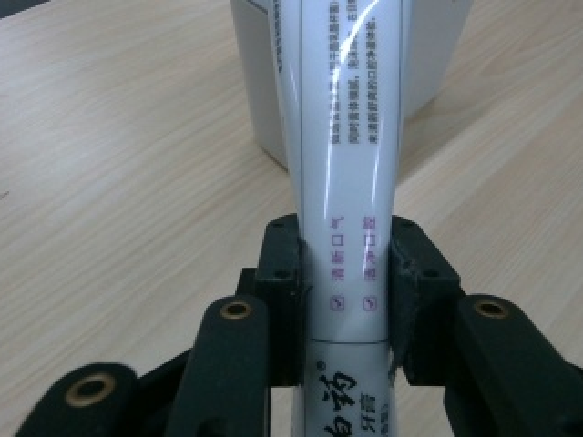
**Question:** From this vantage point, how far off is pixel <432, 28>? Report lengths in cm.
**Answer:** Roughly 22.6cm from the viewpoint.

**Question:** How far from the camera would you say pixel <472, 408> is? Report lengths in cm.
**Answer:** Close to 6.4cm.

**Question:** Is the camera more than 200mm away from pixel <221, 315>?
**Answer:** No

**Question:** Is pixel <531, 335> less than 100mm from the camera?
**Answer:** Yes

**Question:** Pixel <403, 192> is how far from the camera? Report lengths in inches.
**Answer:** I'd say 10.2in.

